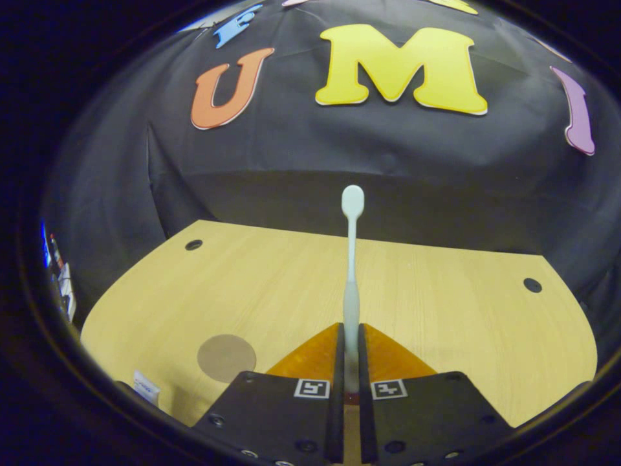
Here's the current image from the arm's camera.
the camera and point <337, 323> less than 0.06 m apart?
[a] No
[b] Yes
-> [a] No
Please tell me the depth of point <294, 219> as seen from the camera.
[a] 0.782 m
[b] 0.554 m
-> [b] 0.554 m
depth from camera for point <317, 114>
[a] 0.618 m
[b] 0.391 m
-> [b] 0.391 m
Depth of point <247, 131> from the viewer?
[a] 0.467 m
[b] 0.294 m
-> [a] 0.467 m
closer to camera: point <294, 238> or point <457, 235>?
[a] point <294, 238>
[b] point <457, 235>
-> [b] point <457, 235>
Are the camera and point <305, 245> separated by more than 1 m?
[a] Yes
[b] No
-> [b] No
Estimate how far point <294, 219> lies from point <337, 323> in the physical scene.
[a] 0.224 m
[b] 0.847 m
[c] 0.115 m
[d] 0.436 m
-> [d] 0.436 m
